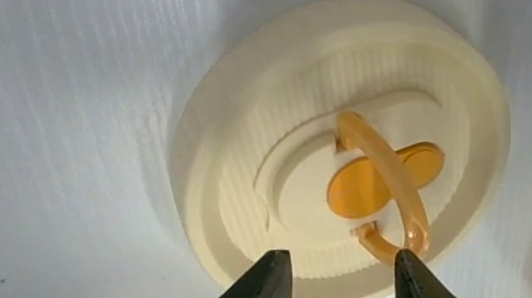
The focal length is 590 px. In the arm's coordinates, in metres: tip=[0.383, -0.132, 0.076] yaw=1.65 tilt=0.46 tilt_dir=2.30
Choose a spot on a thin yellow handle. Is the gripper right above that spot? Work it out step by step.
Thin yellow handle: at (354, 134)
Going straight down, the gripper lands at: (286, 173)
Gap right in the picture ~ 0.021 m
Gap up in the picture ~ 0.012 m
Picture right, in the arm's axes = (cos(yaw), sin(yaw)) = (cos(1.65), sin(1.65)) = (-0.079, 0.997)
Picture up, in the arm's axes = (-sin(yaw), cos(yaw)) = (-0.997, -0.079)
Move = gap right * picture right + gap up * picture up = 0.021 * (-0.079, 0.997) + 0.012 * (-0.997, -0.079) = (-0.014, 0.020) m
New position = tip + move = (0.383, -0.132) + (-0.014, 0.020) = (0.369, -0.112) m
Distance to move = sqrt((-0.014)**2 + 0.020**2) = 0.024 m
Lined up (within 0.02 m)? 0.024 >= 0.02, so no
